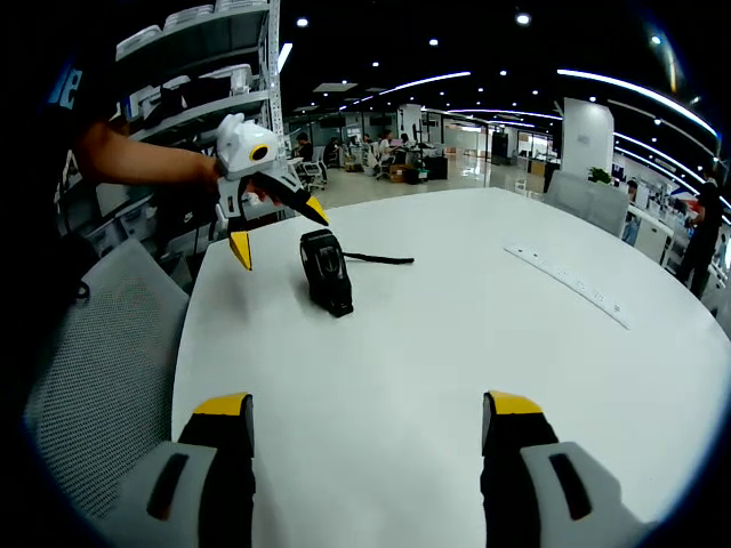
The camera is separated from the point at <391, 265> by 15.2 in.
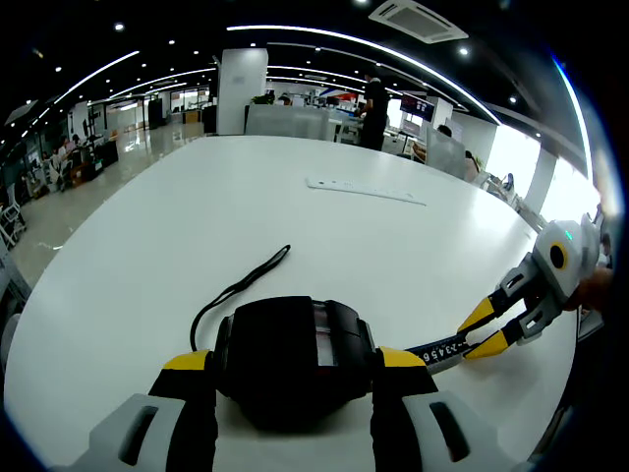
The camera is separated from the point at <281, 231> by 10.7 in.
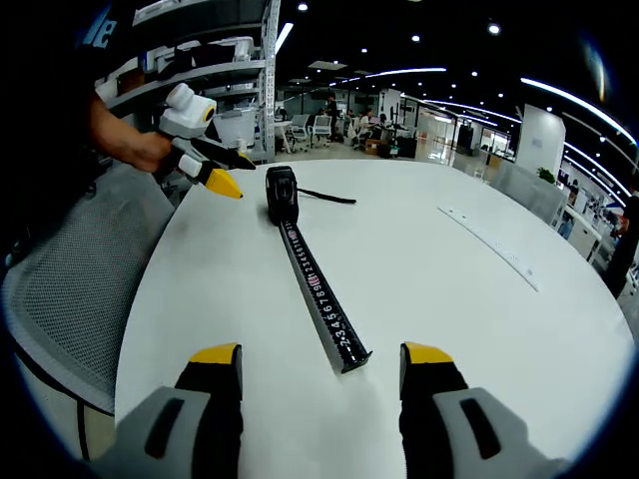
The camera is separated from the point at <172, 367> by 5.2 in.
